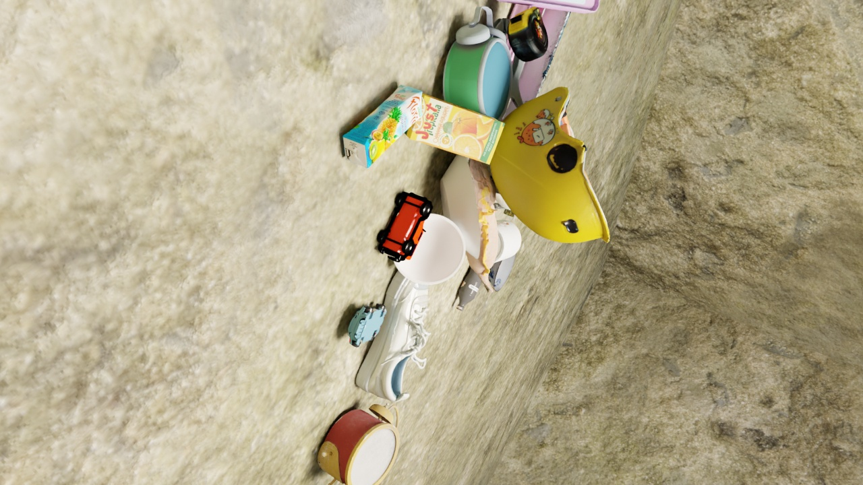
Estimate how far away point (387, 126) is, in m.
0.717
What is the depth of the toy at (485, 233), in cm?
105.4
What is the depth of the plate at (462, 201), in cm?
97.8
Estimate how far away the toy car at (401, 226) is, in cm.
88.5
